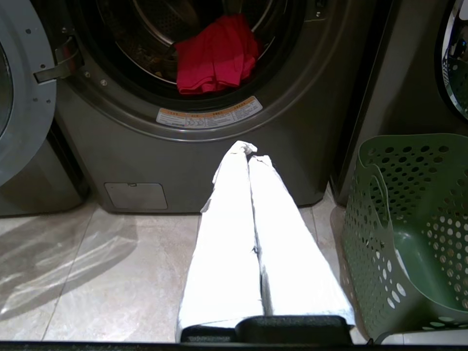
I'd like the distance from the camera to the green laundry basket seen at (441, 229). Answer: 766 mm.
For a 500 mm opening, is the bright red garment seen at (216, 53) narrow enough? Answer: Yes.
